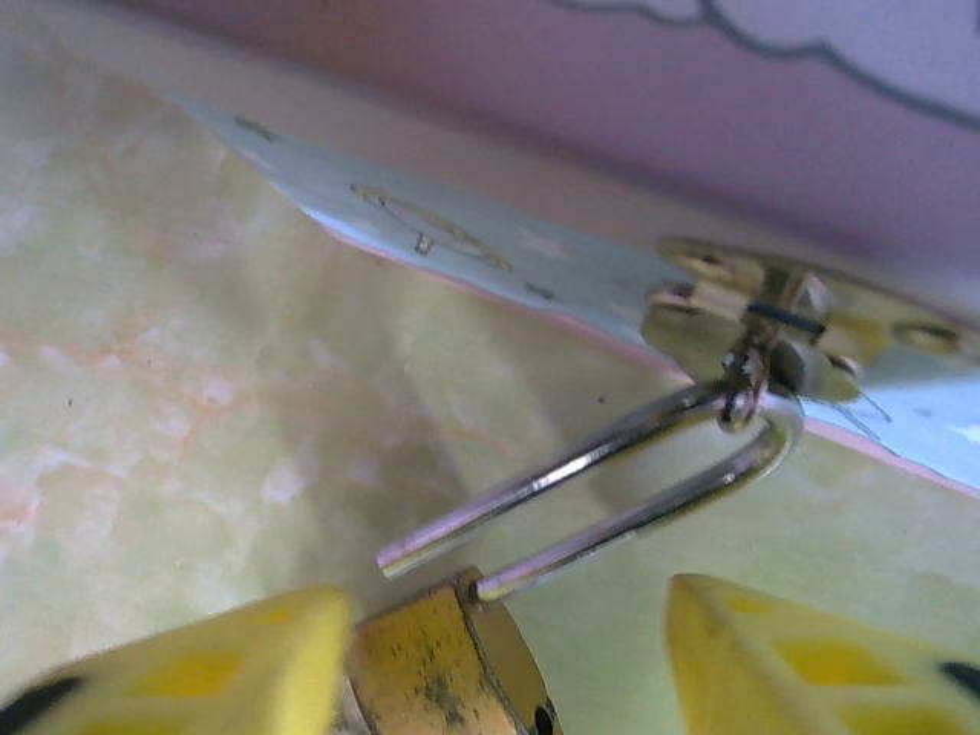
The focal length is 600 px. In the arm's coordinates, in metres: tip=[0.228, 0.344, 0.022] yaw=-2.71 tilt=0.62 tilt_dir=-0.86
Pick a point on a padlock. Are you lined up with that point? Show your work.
Padlock: at (441, 662)
Where the gripper would land if it went straight down: (505, 602)
Offset right in the picture ≈ -0.008 m
Offset up in the picture ≈ -0.006 m
Picture right, in the arm's axes = (cos(yaw), sin(yaw)) = (cos(-2.71), sin(-2.71)) = (-0.908, -0.418)
Picture up, in the arm's axes = (-sin(yaw), cos(yaw)) = (0.418, -0.908)
Move = offset right * picture right + offset up * picture up = -0.008 * (-0.908, -0.418) + (-0.006) * (0.418, -0.908) = (0.005, 0.009) m
Goal = tip + move = (0.228, 0.344) + (0.005, 0.009) = (0.233, 0.353) m
Distance to move = sqrt(0.005^2 + 0.009^2) = 0.010 m
Lined up (within 0.02 m)? 0.010 < 0.02, so yes
